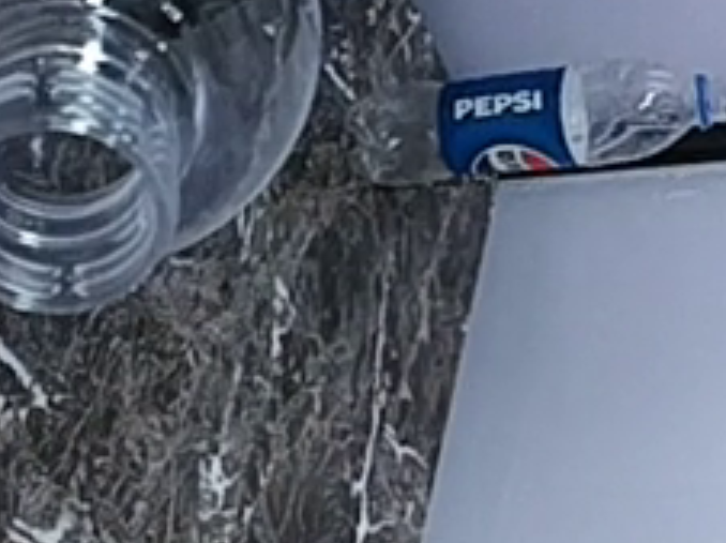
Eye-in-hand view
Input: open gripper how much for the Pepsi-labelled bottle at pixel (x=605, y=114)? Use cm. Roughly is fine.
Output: Roughly 6 cm.
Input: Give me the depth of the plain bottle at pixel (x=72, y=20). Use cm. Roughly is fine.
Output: The camera is 12 cm from the plain bottle at pixel (x=72, y=20).
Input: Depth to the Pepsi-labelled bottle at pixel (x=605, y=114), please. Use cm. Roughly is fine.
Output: About 62 cm.
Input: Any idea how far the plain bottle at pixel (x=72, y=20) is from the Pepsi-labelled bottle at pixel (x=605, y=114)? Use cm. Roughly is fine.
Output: They're about 51 cm apart.
